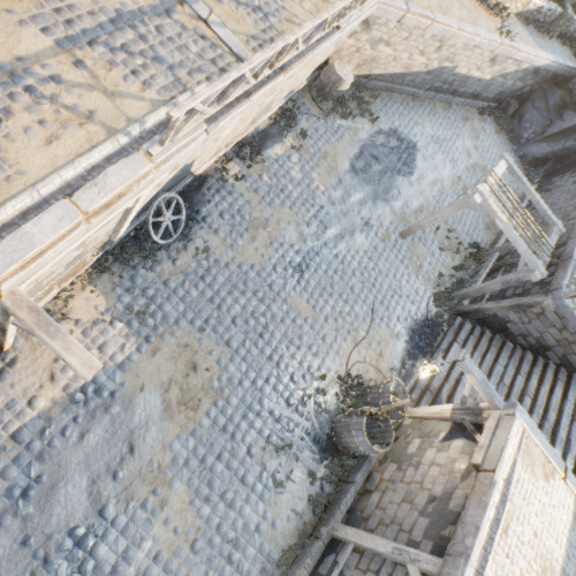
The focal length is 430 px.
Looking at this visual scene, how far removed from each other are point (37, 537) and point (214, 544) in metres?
3.18

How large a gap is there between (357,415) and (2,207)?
29.8 ft

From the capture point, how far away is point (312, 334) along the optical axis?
11.5 m

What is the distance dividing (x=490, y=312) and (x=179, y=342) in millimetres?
9947

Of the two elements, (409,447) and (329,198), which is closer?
(409,447)

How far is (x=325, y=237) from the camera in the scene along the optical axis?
42.4ft

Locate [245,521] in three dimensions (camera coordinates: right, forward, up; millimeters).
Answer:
(-893, 9115, -4635)

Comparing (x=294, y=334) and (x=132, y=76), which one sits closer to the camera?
(x=132, y=76)

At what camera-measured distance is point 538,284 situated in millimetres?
13989

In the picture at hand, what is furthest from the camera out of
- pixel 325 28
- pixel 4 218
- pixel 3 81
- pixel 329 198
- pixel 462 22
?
pixel 462 22

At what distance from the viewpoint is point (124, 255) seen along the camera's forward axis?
9.25m

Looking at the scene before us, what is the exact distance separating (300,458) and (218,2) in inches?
404

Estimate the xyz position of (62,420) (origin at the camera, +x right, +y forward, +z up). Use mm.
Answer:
(-4079, 7720, -2362)

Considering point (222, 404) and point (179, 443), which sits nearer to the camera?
point (179, 443)

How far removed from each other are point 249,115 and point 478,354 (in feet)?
32.5

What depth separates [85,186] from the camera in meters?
5.67

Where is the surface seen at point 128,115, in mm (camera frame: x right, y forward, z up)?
(-2593, 6562, 2815)

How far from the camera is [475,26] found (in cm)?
1650

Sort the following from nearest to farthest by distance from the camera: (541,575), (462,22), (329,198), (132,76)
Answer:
1. (132,76)
2. (541,575)
3. (329,198)
4. (462,22)

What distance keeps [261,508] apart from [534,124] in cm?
2249

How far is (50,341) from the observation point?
17.4 feet

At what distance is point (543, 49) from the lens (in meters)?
20.2

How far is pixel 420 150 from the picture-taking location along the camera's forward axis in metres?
17.6
